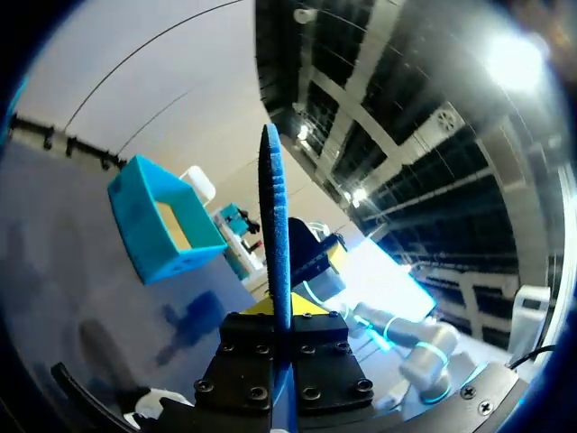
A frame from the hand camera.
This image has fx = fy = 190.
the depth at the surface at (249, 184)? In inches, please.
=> Its depth is about 108.1 in.
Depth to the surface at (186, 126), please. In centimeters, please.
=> It's 176.2 cm away.
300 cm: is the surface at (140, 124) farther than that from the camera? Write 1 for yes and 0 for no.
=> 0
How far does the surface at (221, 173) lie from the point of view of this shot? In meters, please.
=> Maybe 2.836 m.
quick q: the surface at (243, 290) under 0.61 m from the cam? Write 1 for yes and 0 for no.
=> 0
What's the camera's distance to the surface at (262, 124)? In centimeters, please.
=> The surface at (262, 124) sits about 257.3 cm away.
